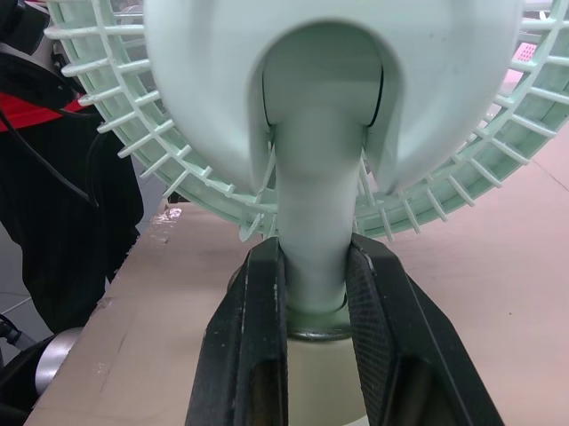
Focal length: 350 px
Between point column 127, row 110 and point column 173, row 350, the more distant from the lens is point column 173, row 350.
Comparing point column 544, row 188 and point column 318, row 46, the smaller distance from the camera belongs to point column 318, row 46.
Seen from the camera, point column 516, row 288 lies at a depth of 0.219 metres.
Point column 150, row 408 lies at roughly 0.170 metres from the camera.
Seen from the camera, point column 309, row 274 lies at a depth of 0.088 metres.
